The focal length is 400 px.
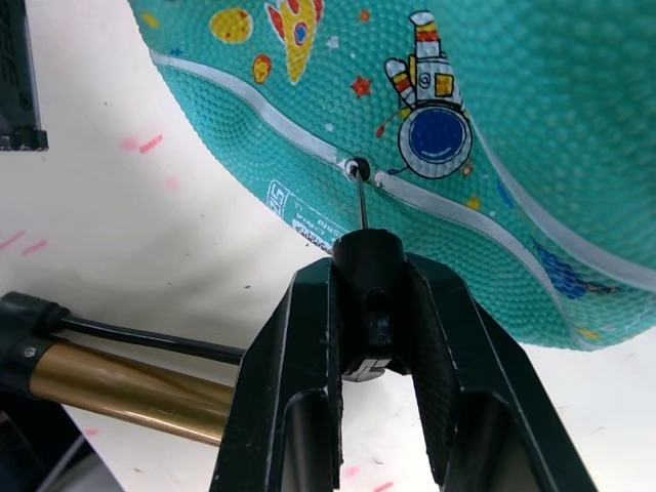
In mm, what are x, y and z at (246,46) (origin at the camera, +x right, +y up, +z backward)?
(-26, 62, -126)

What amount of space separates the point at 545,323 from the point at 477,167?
0.046 metres

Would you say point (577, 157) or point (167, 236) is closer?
point (577, 157)

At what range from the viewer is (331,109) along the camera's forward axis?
0.382 ft

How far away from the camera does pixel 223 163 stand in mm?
146

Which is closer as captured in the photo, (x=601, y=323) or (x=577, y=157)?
(x=577, y=157)

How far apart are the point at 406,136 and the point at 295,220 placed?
0.049m

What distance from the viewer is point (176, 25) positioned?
4.89 inches

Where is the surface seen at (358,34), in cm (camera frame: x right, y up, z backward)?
(0.8, 5.7, -10.8)

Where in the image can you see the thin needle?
(362, 204)

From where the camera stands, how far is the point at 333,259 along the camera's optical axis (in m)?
0.097

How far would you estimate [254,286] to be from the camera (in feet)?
0.727

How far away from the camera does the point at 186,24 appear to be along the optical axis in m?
0.124

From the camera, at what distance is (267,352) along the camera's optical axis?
0.225 ft

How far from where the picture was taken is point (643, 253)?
6.9cm

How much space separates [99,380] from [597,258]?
0.215m

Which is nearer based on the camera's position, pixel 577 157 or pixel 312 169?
pixel 577 157

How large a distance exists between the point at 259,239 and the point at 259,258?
0.42 inches
